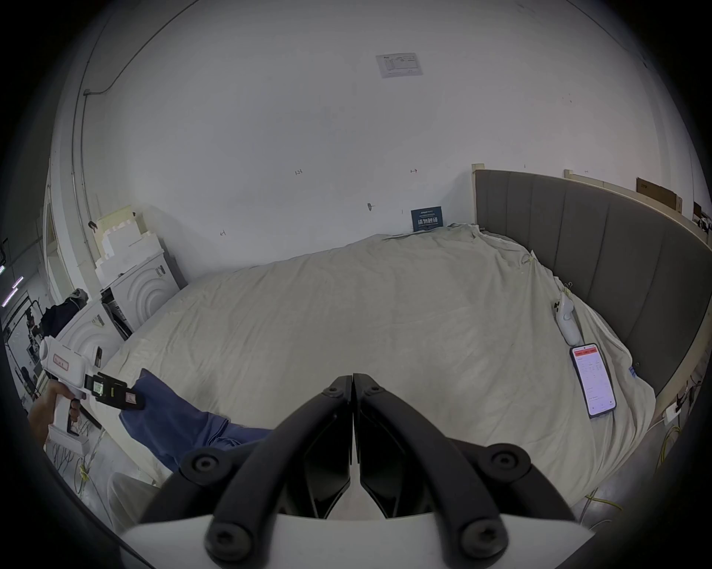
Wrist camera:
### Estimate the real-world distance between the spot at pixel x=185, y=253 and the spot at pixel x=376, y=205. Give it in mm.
1471

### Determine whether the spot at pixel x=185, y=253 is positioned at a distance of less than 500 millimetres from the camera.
No.

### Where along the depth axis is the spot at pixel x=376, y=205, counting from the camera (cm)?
109

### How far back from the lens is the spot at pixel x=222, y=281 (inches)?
43

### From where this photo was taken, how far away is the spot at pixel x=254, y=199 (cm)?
109

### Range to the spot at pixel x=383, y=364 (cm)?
41

